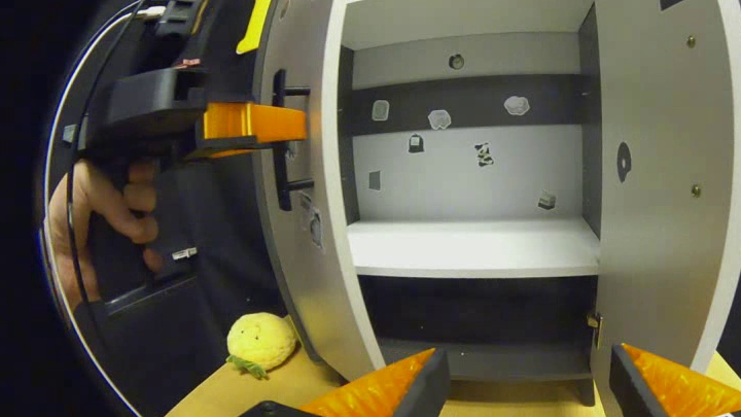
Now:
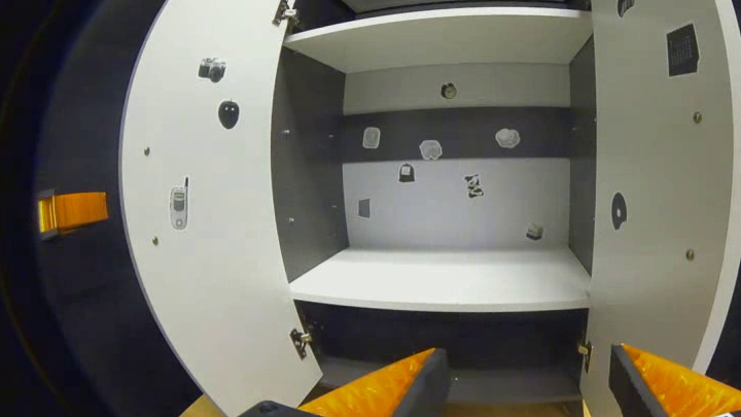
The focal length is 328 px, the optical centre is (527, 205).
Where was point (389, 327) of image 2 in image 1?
[397, 299]
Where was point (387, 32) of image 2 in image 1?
[390, 4]
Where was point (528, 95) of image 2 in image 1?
[536, 63]
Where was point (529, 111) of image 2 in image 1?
[538, 79]
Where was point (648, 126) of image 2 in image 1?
[647, 67]
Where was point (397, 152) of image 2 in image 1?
[406, 124]
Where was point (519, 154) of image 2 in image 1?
[529, 122]
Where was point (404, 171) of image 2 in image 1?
[414, 141]
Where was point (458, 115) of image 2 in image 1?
[466, 85]
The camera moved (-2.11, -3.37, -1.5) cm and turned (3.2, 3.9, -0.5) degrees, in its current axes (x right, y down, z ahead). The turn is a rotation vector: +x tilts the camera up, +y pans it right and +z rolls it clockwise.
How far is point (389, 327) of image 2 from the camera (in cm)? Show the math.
Same point in image 1: (397, 299)
Lens distortion: too large to triangulate
Depth ≈ 66.2 cm
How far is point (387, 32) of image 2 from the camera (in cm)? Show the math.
Same point in image 1: (390, 4)
Lens distortion: too large to triangulate
Depth ≈ 40.7 cm
